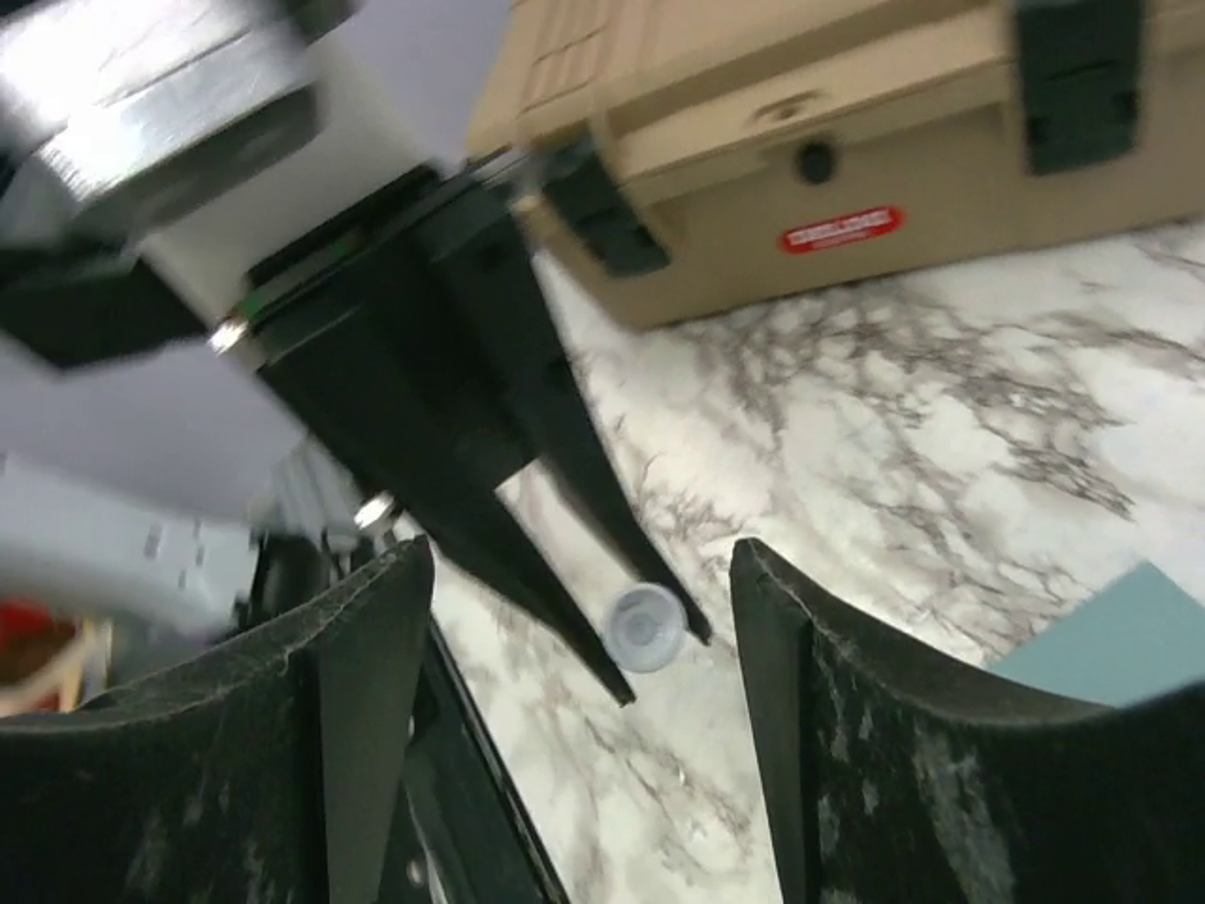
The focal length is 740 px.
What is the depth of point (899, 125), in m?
0.370
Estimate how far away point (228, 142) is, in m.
0.113
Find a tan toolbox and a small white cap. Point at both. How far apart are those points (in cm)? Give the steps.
Tan toolbox: at (725, 151), depth ≈ 40.2 cm
Small white cap: at (646, 622), depth ≈ 17.8 cm
Offset across the image ≈ 21.4 cm
Depth offset = 40.2 − 17.8 = 22.4 cm
Distance = √(offset across the image² + depth offset²) = √(21.4² + 22.4²) = 31.0 cm
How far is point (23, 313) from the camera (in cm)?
22.0
